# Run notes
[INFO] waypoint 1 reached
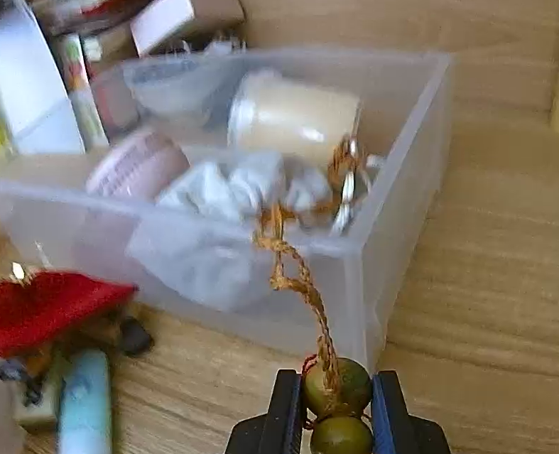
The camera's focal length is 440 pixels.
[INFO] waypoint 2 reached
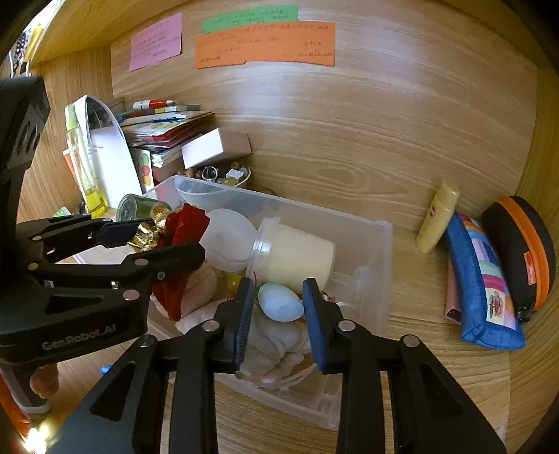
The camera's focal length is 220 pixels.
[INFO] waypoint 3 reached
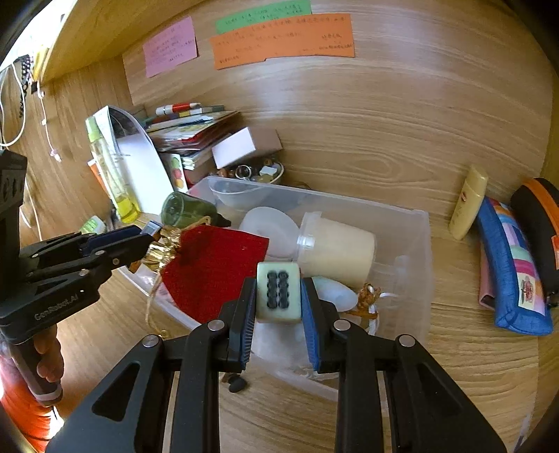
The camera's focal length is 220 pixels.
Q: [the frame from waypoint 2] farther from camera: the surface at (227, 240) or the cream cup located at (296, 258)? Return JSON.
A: {"result": "surface at (227, 240)"}
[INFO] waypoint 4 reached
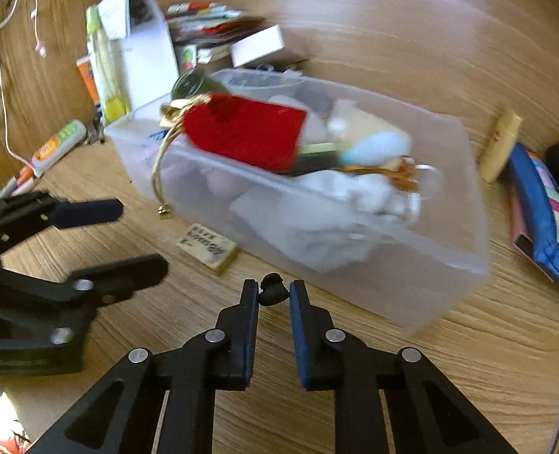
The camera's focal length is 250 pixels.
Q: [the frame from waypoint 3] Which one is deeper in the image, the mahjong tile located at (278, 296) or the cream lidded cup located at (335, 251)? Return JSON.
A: {"result": "cream lidded cup"}
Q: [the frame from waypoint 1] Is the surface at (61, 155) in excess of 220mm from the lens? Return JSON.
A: {"result": true}
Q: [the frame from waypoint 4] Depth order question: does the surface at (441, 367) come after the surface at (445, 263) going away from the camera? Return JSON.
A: {"result": true}
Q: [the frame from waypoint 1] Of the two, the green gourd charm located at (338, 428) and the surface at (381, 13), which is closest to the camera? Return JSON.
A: {"result": "green gourd charm located at (338, 428)"}
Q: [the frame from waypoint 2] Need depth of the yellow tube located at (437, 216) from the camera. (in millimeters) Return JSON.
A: {"result_mm": 214}
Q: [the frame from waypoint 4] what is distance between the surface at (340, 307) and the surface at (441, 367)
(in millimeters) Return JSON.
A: {"result_mm": 80}
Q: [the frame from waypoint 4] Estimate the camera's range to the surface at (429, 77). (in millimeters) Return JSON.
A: {"result_mm": 228}
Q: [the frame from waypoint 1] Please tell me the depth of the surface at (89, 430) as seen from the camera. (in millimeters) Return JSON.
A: {"result_mm": 154}
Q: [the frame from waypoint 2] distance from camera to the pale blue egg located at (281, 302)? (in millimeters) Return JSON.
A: {"result_mm": 105}
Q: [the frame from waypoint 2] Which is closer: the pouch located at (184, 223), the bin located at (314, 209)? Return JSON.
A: {"result": "pouch"}
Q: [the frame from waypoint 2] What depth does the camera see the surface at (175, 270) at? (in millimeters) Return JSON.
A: {"result_mm": 108}
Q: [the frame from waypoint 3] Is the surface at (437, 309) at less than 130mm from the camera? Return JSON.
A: {"result": false}
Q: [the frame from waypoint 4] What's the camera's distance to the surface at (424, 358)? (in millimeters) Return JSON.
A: {"result_mm": 63}
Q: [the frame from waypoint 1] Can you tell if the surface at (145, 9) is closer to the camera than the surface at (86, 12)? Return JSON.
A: {"result": false}
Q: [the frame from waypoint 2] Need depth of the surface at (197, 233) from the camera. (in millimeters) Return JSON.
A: {"result_mm": 140}
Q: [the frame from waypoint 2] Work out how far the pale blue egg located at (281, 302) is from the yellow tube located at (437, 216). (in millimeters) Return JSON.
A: {"result_mm": 233}
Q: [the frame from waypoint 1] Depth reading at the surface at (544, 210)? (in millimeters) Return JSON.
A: {"result_mm": 223}
